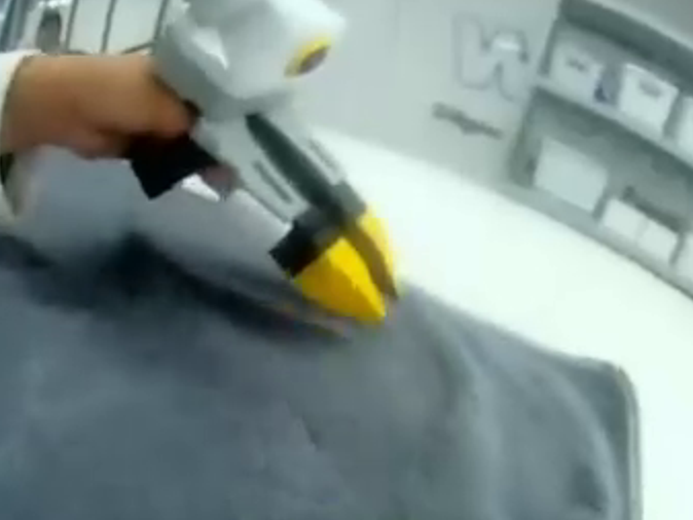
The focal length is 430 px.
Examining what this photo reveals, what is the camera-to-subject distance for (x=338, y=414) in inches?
6.93

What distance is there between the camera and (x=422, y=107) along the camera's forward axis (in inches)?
106.41

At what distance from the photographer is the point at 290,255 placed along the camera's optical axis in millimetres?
215

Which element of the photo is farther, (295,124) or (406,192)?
(406,192)

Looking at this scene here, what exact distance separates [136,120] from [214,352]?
0.402 feet

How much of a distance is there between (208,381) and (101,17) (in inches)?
215.24

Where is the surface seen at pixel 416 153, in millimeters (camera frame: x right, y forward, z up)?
(461, 2799, 712)

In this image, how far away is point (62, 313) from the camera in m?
0.183

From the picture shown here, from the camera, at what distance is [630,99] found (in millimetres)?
1633

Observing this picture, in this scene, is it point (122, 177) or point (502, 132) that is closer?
point (122, 177)

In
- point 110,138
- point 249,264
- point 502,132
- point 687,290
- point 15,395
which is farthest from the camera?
point 502,132

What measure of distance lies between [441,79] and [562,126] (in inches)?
31.79

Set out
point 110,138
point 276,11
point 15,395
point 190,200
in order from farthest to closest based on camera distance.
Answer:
1. point 190,200
2. point 110,138
3. point 276,11
4. point 15,395

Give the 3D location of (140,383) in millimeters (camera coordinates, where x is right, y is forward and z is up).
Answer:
(-84, 159, -49)

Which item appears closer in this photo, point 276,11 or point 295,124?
point 276,11

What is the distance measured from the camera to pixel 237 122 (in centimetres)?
20.3

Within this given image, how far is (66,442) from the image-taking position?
120 mm

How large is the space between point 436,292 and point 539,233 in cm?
51.1

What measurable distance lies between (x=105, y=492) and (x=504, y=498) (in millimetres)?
151

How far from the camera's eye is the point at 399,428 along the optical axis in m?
0.177

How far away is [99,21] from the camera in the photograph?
3.920 metres

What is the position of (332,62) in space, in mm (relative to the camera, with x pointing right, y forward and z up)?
(-75, 2700, 1325)

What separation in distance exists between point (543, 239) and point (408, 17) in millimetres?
2404
